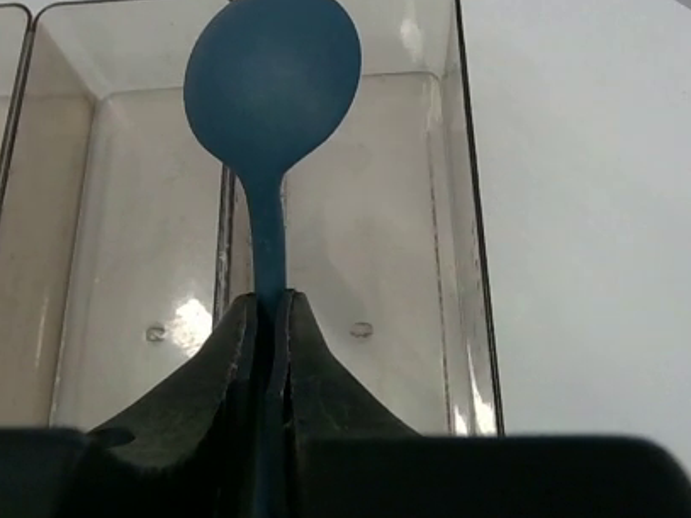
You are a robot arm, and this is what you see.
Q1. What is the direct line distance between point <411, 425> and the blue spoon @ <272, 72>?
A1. 14.7 centimetres.

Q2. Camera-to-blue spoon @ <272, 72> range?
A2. 13.4 centimetres.

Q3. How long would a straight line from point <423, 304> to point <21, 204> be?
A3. 14.9 centimetres.

